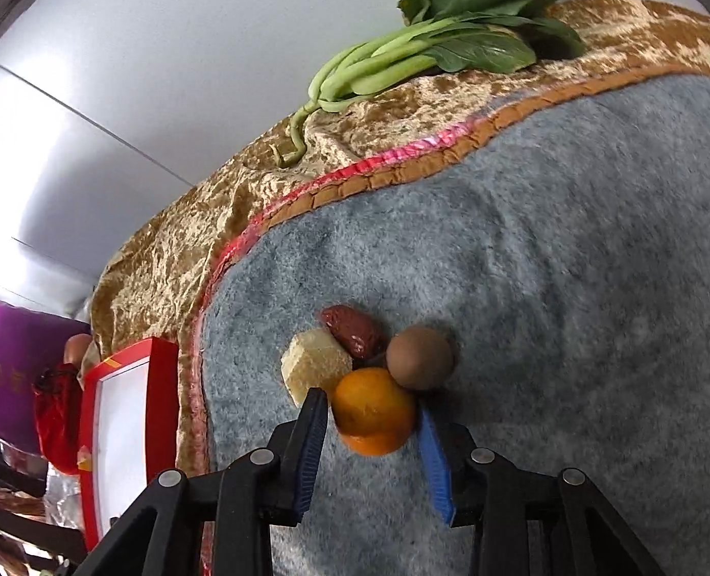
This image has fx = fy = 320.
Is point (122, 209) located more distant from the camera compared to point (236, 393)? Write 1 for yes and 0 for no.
1
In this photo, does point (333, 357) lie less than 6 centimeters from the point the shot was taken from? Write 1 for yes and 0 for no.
0
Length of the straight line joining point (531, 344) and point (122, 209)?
approximately 47.3 centimeters
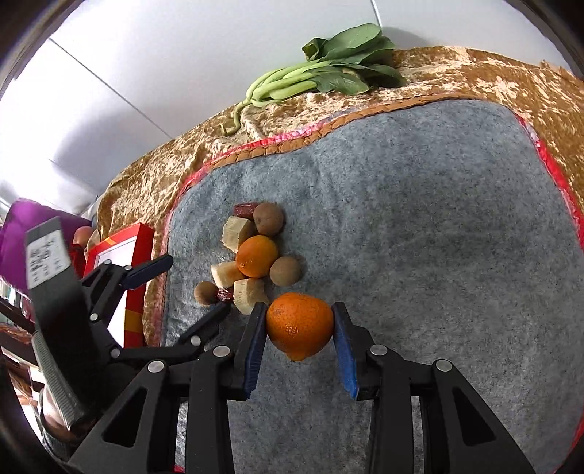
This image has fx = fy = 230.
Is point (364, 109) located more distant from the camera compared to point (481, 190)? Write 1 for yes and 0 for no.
1
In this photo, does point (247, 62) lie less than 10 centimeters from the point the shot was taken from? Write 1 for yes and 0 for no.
0
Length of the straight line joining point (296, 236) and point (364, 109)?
approximately 13.0 centimeters
